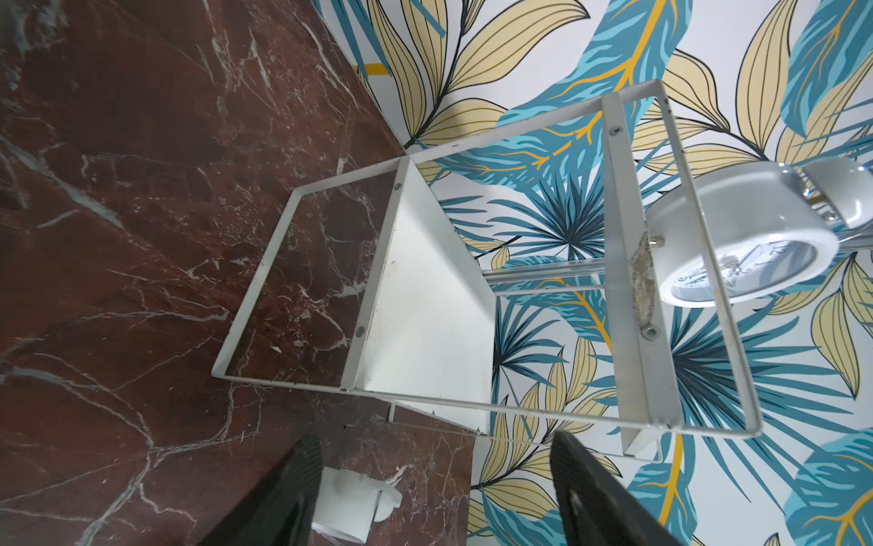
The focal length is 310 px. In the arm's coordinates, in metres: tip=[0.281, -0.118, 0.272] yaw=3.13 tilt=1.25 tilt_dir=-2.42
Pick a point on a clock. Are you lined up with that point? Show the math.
Clock: pixel (774, 240)
Where the gripper would land if it went straight down: (75, 394)
Error right in the picture ≈ 0.140 m
Error up in the picture ≈ 0.084 m
Picture right, in the arm's axes = (cos(yaw), sin(yaw)) = (cos(3.13), sin(3.13)) = (-1.000, 0.012)
Picture up, in the arm's axes = (-sin(yaw), cos(yaw)) = (-0.012, -1.000)
Move = error right · picture right + error up · picture up = 0.140 · (-1.000, 0.012) + 0.084 · (-0.012, -1.000) = (-0.141, -0.082) m
New position = tip + move = (0.281, -0.118) + (-0.141, -0.082) = (0.140, -0.200) m
Distance to move = √((-0.141)² + (-0.082)²) = 0.163 m
Lined up (within 0.02 m)? 0.163 ≥ 0.02, so no
